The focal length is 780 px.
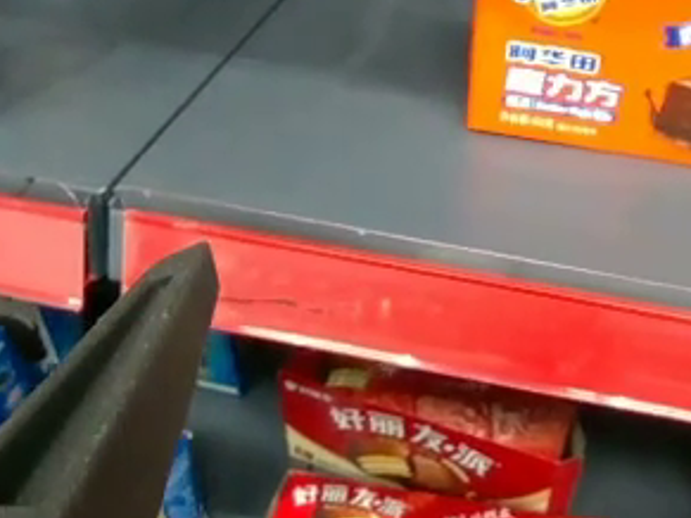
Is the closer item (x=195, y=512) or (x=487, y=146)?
(x=487, y=146)

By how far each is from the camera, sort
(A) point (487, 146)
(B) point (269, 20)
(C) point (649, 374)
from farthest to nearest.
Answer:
(B) point (269, 20) > (A) point (487, 146) > (C) point (649, 374)

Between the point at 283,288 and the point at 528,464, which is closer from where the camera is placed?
the point at 283,288

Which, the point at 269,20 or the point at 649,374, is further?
the point at 269,20

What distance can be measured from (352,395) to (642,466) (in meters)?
0.27

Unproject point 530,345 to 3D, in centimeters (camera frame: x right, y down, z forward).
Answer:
(6.9, 3.2, 28.0)

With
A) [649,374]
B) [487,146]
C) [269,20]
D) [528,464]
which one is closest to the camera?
[649,374]

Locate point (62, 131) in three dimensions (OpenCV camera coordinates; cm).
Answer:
(-12.0, -5.5, 36.2)

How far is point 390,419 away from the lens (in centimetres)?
60.3

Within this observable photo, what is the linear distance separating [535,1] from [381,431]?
0.39 metres

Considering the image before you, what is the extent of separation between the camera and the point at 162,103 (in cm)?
38.0

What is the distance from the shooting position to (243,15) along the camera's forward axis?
0.45m

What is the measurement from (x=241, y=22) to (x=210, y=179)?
0.14 metres

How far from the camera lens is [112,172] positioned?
339 mm

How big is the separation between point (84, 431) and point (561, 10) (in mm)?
272

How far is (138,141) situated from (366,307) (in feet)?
0.43

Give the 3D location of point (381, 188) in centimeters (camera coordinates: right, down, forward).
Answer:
(1.6, -2.9, 32.3)

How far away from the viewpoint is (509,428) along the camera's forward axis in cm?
57.4

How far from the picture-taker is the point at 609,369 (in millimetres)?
272

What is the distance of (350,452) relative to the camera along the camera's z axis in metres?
0.65

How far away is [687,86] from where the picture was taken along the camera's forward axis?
305 millimetres

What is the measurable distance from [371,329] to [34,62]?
9.02 inches

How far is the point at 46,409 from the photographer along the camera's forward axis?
0.300 feet
